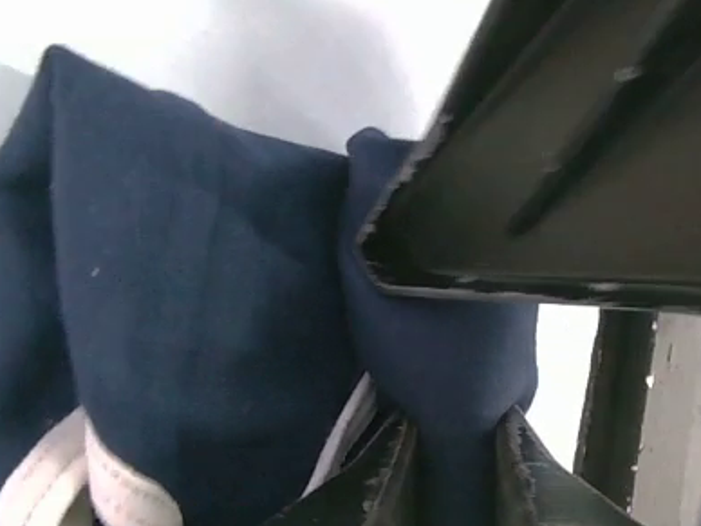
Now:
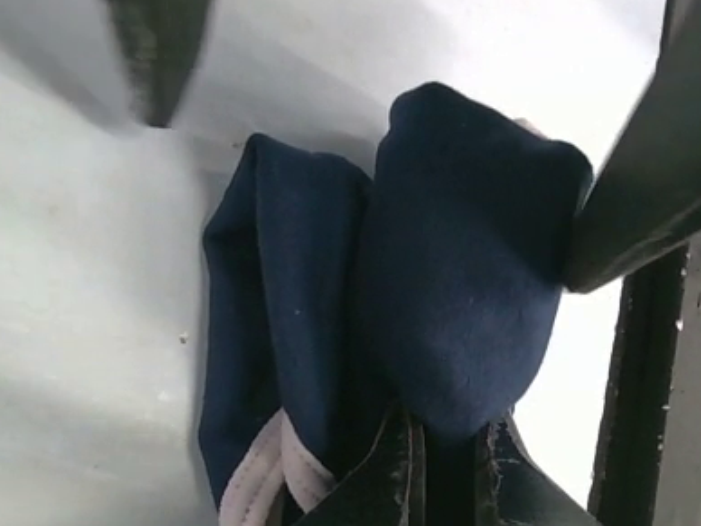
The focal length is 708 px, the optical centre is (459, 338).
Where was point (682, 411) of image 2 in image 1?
[650, 470]
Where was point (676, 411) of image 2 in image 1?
[644, 470]
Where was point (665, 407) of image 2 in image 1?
[634, 468]
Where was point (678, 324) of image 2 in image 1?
[648, 380]
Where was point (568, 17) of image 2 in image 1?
hidden
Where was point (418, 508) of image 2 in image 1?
on the gripper
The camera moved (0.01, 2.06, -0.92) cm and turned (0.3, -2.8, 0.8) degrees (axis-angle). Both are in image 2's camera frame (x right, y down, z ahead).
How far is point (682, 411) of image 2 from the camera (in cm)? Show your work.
In image 1: (650, 470)
Lens distortion: small
Corrected for the turn = (650, 470) rotated by (-0.3, 2.8, -0.8) degrees = (690, 473)
Disparity in y = 473 - 411 = 62 px
Pixels from centre = 473 - 338 = 135 px
Depth = (focal length × move down - pixels from centre × move ahead) / disparity = (708 × 2.06 - 135 × (-0.92)) / 62 = (1458.48 - (-124.2)) / 62 = 1582.68 / 62 = 25.5 cm
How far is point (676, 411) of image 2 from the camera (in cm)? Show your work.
In image 1: (644, 470)
Lens distortion: small
Corrected for the turn = (644, 470) rotated by (-0.3, 2.8, -0.8) degrees = (684, 473)
Disparity in y = 473 - 411 = 62 px
Pixels from centre = 473 - 338 = 135 px
Depth = (focal length × move down - pixels from centre × move ahead) / disparity = (708 × 2.06 - 135 × (-0.92)) / 62 = (1458.48 - (-124.2)) / 62 = 1582.68 / 62 = 25.5 cm
